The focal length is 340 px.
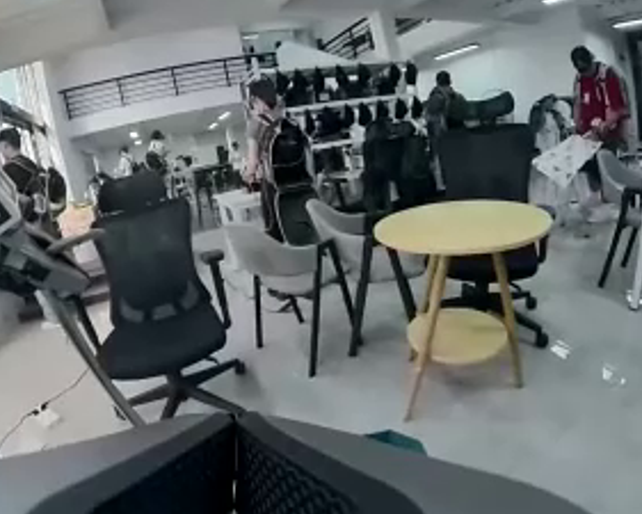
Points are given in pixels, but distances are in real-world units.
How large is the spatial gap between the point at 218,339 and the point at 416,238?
0.749 meters

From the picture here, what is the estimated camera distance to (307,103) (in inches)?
134.51

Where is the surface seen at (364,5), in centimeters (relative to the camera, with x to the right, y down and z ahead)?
(67.2, -313.1, 383.6)

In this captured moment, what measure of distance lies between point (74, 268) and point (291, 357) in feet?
5.018

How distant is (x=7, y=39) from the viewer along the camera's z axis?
2236 millimetres

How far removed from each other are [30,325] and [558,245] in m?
4.504

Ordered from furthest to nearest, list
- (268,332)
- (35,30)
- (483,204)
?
(35,30) → (268,332) → (483,204)

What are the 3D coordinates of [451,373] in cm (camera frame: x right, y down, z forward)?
(59.2, 51.5, 152.0)

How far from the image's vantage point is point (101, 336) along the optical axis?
6.853 ft

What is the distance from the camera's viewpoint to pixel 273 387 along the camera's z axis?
1562 mm

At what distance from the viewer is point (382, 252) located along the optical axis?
155.3 cm

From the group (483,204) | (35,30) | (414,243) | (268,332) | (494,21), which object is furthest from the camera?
(494,21)

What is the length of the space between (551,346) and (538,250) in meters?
0.460

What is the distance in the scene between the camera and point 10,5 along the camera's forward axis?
1768 mm

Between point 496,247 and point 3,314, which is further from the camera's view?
point 3,314

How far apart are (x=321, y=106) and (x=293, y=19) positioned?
1.269m

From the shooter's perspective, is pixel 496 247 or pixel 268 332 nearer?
pixel 496 247

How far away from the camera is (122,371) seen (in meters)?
1.008

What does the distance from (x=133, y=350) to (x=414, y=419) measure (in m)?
1.112

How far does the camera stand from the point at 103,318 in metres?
2.401

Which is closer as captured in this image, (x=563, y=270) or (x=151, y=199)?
(x=151, y=199)

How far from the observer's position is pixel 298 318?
6.955 ft

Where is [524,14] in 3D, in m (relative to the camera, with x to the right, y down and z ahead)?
(3.372, -3.681, 4.564)
